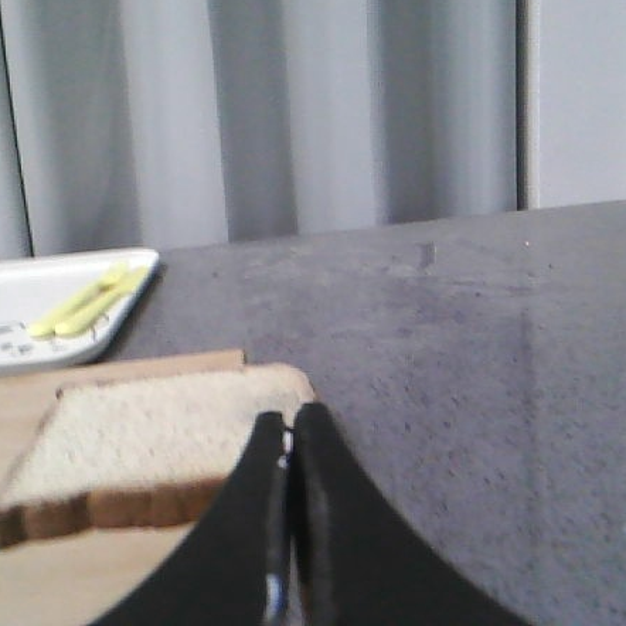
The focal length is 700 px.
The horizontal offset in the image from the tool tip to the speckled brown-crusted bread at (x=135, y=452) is 7.3 centimetres left.
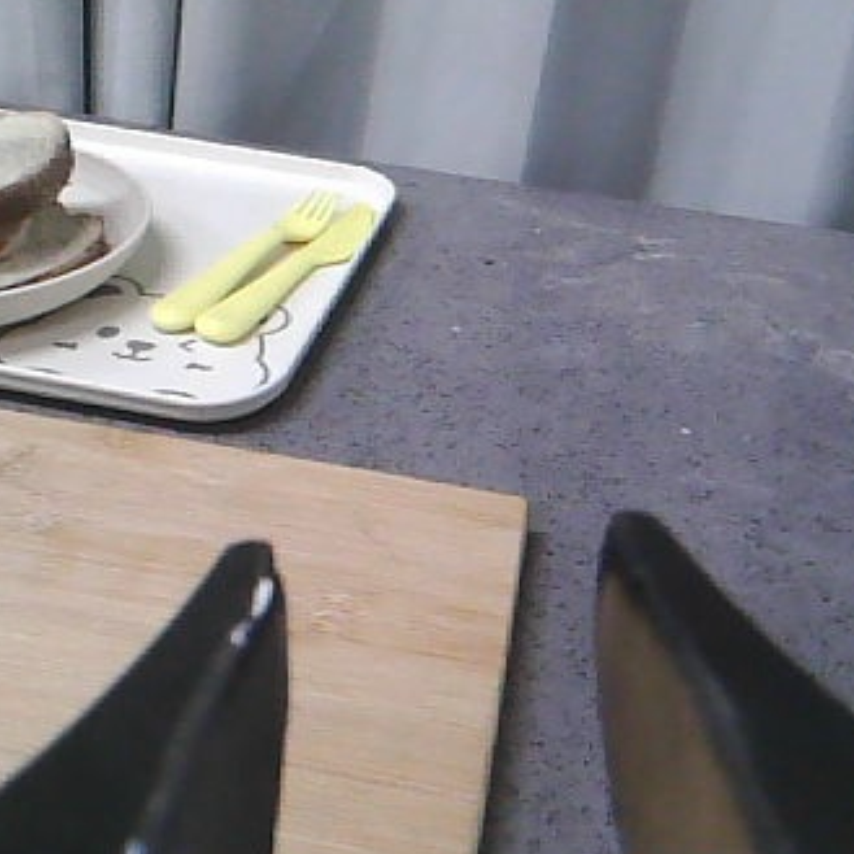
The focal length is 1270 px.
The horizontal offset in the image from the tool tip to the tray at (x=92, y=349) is 14.5 centimetres left.
